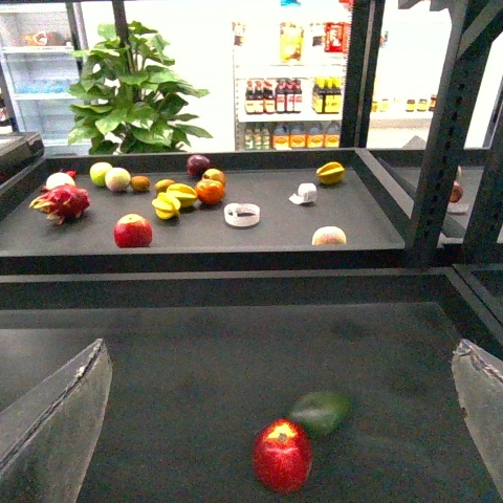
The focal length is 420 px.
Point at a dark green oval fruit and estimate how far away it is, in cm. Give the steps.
Position in the image: (320, 411)
Edge pixels: (305, 396), (339, 426)
Size in pixels = √((339 - 305)² + (426 - 396)²) = 45 px
Physical size ≈ 5.9 cm
Distance from the camera = focal length × physical size / size in pixels = 420 × 5.9 / 45 = 55.1 cm
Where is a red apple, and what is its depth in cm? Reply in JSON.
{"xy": [282, 455], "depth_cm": 49.2}
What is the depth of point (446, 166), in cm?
74.8
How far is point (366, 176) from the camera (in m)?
1.390
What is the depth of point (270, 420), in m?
0.607
